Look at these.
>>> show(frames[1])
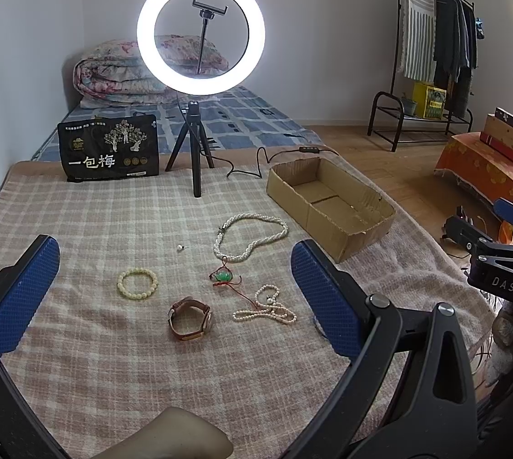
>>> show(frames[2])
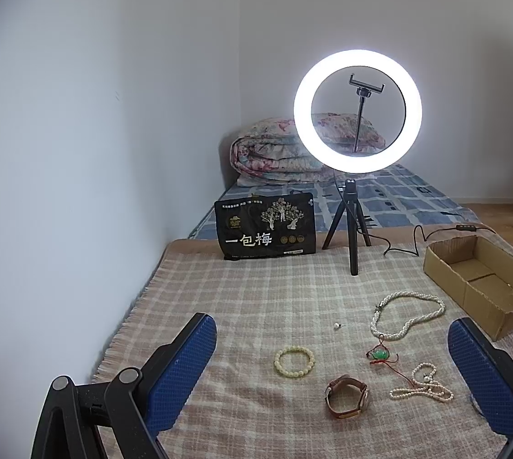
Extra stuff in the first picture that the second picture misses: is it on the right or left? Right.
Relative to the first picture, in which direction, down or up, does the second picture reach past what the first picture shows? Up.
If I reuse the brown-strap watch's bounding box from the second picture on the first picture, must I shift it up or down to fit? Up.
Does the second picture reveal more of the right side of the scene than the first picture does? No.
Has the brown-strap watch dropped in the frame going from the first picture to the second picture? Yes.
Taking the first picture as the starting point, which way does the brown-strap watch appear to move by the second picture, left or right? Right.
